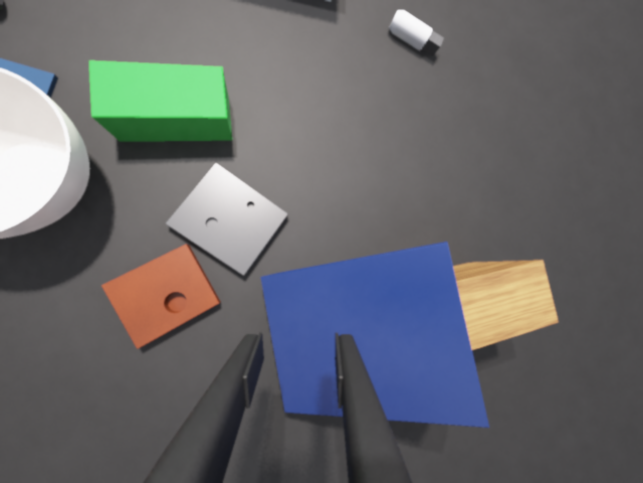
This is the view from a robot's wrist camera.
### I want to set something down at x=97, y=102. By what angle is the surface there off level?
0°

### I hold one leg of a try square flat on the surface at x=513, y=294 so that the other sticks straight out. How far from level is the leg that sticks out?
90°

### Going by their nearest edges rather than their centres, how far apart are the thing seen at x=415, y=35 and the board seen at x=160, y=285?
299 millimeters

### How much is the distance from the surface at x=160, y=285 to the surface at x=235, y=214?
80 millimeters

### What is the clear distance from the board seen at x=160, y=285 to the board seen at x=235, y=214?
4 millimeters

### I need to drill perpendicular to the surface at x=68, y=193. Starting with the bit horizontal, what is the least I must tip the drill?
8°

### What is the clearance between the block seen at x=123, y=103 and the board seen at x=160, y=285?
91 millimeters

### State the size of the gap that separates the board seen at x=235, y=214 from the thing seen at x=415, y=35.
228 millimeters

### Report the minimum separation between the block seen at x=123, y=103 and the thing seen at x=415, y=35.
187 millimeters

